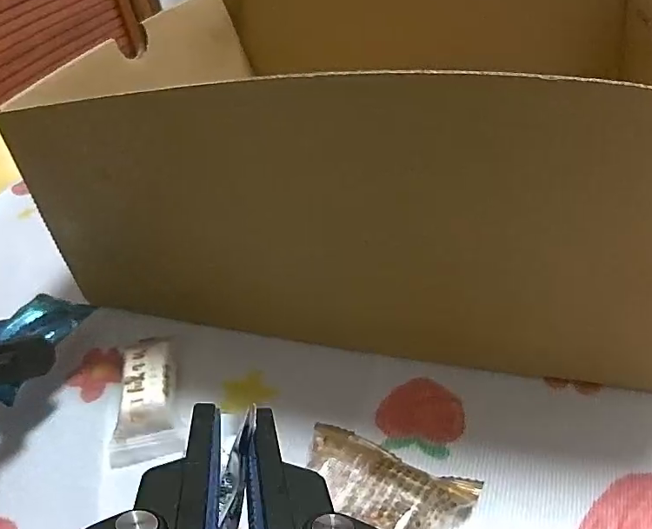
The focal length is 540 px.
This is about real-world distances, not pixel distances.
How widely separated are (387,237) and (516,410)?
85 mm

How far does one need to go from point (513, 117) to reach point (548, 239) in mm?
43

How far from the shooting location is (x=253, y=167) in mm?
176

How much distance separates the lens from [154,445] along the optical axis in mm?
194

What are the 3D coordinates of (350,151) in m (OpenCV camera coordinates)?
(0.008, -0.034, 0.161)

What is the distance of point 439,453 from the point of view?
0.183 meters

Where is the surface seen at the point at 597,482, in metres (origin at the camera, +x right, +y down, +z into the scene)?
(0.100, 0.074, 0.162)

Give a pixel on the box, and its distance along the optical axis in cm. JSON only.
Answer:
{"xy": [417, 195], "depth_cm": 16.4}

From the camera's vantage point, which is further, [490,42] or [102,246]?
[490,42]

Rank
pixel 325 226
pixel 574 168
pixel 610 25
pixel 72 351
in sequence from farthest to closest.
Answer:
pixel 610 25 > pixel 72 351 > pixel 325 226 > pixel 574 168

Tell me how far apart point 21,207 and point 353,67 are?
0.962ft

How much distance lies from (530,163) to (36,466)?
22.0cm

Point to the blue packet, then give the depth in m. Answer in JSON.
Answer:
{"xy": [43, 316], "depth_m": 0.220}

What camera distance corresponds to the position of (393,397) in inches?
8.14

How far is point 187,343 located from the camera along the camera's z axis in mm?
245

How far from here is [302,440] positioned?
19.5 cm

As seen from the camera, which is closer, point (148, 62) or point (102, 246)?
point (102, 246)

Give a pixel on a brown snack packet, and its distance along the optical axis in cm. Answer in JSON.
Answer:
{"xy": [391, 481], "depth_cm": 15.4}

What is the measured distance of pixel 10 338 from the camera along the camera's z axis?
0.193 meters

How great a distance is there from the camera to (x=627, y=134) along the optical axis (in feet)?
0.418
